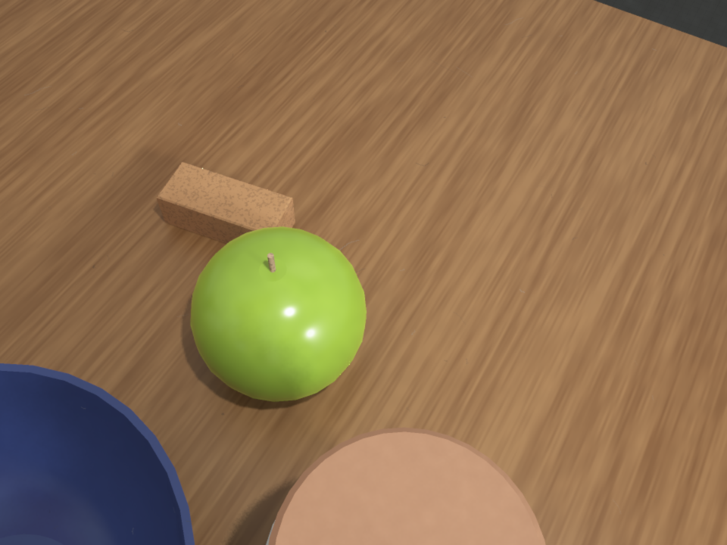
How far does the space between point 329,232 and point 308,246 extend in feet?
0.29

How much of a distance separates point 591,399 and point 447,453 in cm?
16.3

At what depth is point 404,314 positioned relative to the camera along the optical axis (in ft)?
1.12

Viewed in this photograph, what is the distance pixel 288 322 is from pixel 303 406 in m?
0.07

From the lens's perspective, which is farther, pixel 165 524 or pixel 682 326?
pixel 682 326

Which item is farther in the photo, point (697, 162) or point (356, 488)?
point (697, 162)

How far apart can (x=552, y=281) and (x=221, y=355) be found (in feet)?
0.59

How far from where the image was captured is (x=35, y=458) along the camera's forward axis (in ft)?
0.91

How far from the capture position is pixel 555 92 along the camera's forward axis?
435 millimetres

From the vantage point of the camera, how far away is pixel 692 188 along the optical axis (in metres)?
0.39

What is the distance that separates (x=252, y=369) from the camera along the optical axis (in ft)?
0.88

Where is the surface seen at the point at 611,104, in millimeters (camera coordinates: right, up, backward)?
(158, 108, -430)

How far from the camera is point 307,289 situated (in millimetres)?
269

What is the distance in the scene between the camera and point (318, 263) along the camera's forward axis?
0.911 feet

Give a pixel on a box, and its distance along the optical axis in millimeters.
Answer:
[221,204], 349 millimeters

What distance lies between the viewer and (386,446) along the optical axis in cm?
18.3

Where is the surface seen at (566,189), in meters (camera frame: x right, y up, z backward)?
(0.118, 0.048, -0.391)

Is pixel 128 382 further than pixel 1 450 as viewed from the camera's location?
Yes
